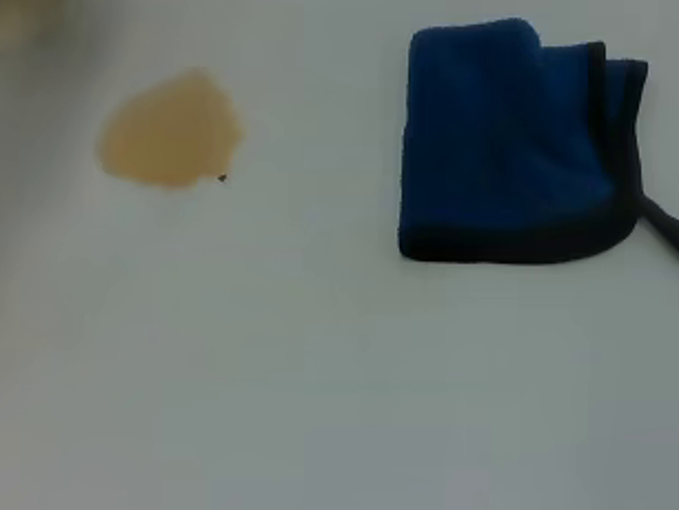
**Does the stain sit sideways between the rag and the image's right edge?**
no

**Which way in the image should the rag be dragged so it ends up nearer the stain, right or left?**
left

